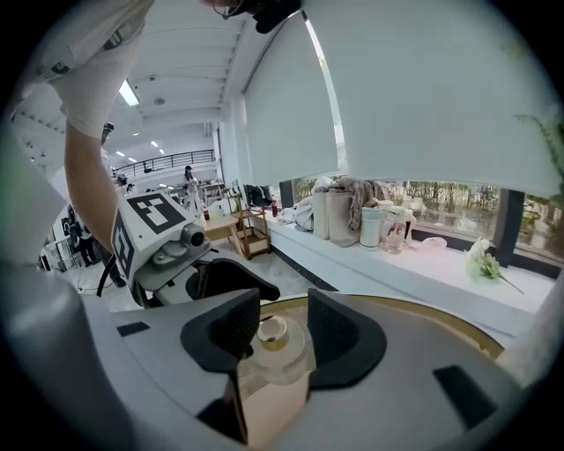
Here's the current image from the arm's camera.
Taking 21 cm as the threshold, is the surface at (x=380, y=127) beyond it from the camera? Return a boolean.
true

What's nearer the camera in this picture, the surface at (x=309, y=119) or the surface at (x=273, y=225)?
the surface at (x=309, y=119)

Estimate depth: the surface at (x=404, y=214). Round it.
~38 cm

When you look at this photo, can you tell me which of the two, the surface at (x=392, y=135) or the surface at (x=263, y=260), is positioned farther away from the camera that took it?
the surface at (x=263, y=260)

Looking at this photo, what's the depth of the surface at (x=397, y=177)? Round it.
~46 cm

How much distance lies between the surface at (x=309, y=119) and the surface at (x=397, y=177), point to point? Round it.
~71 cm

